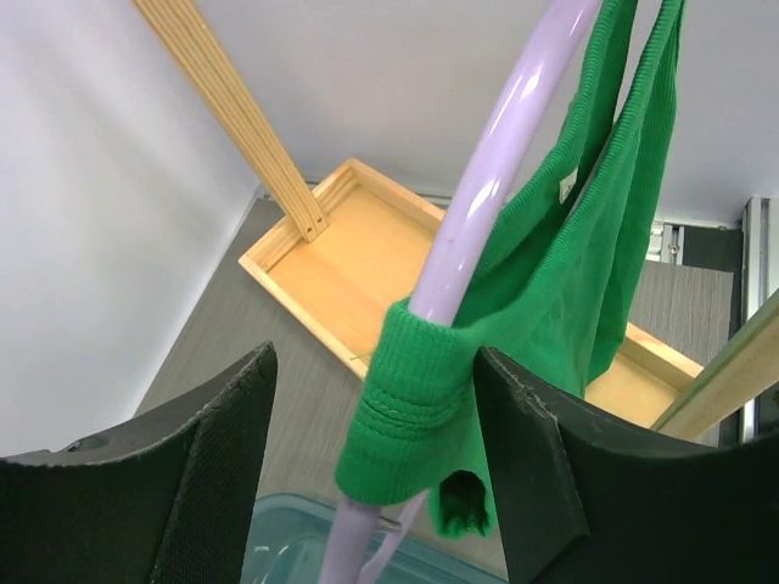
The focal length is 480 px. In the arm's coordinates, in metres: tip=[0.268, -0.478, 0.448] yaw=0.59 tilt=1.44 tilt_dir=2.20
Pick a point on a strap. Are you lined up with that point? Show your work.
Strap: at (408, 408)
Going straight down, the gripper lands at: (493, 516)
Offset right in the image ≈ 0.013 m (measured parallel to the ground, though from here the point appears left of the landing spot)
Offset up in the image ≈ -0.026 m (measured parallel to the ground, though from here the point appears above the landing spot)
Image right, in the arm's axes = (cos(yaw), sin(yaw)) = (cos(0.59), sin(0.59)) = (0.831, 0.556)
Image up, in the arm's axes = (-sin(yaw), cos(yaw)) = (-0.556, 0.831)
Move = offset right × image right + offset up × image up = 0.013 × (0.831, 0.556) + (-0.026) × (-0.556, 0.831) = (0.025, -0.014) m
Target = tip + move = (0.268, -0.478) + (0.025, -0.014) = (0.293, -0.492) m
Distance to move = √(0.025² + (-0.014)²) = 0.029 m
Lined up (within 0.02 m)? 0.029 ≥ 0.02, so no
